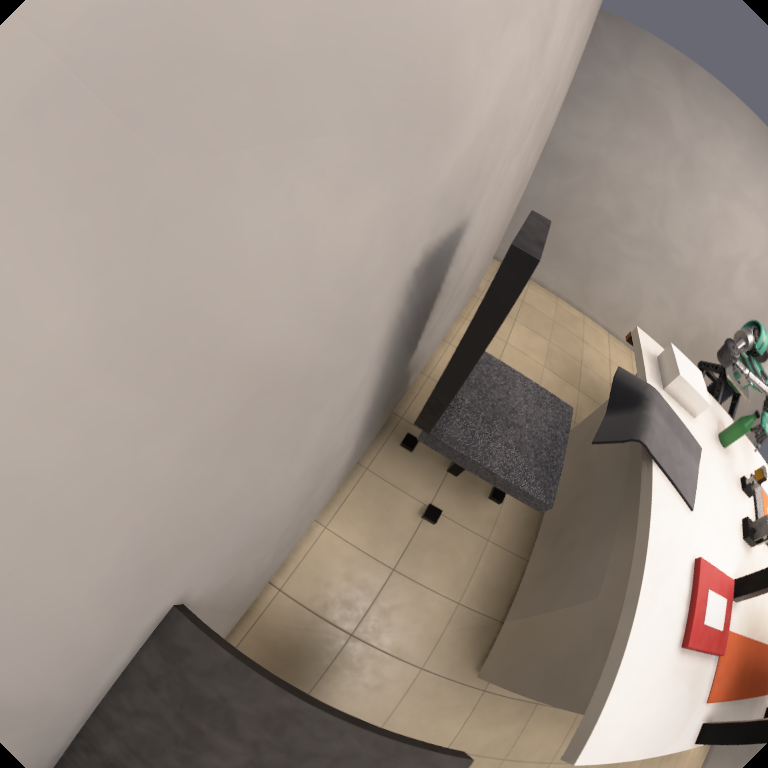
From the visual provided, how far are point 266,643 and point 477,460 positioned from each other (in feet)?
3.138

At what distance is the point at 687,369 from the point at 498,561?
42.29 inches

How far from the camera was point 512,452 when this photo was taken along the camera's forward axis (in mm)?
853

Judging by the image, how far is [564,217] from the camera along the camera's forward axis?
1.997 metres

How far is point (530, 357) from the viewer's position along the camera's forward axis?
6.194ft

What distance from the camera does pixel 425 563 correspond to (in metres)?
1.075

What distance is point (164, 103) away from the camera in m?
0.064

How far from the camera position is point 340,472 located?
101.0 centimetres

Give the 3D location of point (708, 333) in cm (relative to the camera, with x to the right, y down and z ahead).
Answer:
(287.9, -44.8, 172.4)

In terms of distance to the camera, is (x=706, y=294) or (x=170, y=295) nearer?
(x=170, y=295)

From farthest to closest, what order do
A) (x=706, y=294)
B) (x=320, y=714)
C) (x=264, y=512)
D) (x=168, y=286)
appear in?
(x=706, y=294) → (x=264, y=512) → (x=320, y=714) → (x=168, y=286)

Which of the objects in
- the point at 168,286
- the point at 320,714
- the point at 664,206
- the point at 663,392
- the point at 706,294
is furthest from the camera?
the point at 706,294

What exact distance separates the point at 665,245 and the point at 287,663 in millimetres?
3368

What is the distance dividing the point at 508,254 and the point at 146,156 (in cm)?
45.7

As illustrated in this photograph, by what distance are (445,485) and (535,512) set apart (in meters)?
0.473

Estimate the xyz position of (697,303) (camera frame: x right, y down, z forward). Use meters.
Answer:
(2.645, -0.679, 1.671)

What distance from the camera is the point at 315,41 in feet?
0.296

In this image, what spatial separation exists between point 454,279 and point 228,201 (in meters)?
0.906

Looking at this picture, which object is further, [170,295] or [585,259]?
[585,259]

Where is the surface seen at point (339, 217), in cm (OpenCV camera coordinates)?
(-3.5, -13.2, 22.6)

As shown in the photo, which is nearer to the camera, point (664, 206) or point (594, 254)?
point (664, 206)

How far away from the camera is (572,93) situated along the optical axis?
1.274 m

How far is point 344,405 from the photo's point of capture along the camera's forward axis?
0.578 meters
